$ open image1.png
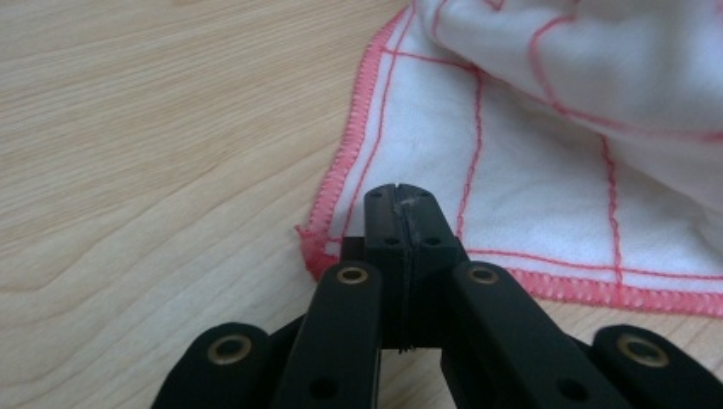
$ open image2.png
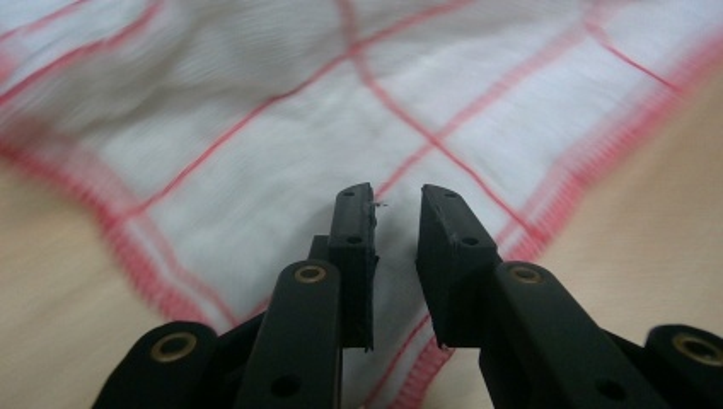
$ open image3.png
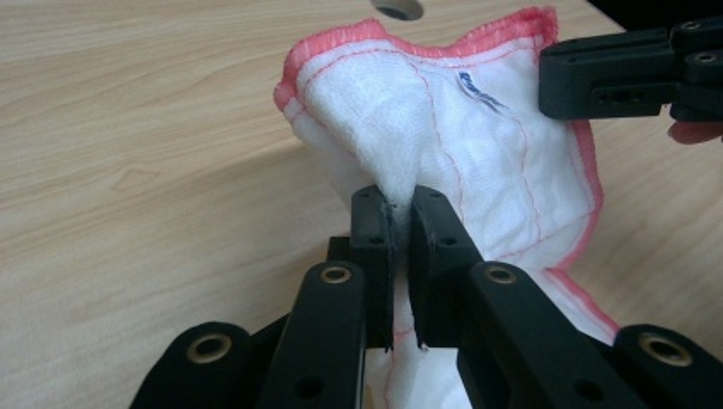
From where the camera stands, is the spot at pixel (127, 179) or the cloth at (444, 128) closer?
The cloth at (444, 128).
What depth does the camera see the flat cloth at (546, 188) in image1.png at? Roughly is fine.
Approx. 123 millimeters.
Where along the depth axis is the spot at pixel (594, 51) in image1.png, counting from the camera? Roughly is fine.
Approx. 110 millimeters.
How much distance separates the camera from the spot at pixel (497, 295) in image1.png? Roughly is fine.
Approx. 64 millimeters.
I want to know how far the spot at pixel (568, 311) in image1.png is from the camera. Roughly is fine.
Approx. 105 millimeters.
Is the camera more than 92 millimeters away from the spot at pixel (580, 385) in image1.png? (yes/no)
No.
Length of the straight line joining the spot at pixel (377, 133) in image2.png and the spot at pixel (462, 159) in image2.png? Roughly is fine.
Approx. 36 millimeters.
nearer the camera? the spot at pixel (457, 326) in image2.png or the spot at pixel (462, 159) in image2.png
The spot at pixel (457, 326) in image2.png.
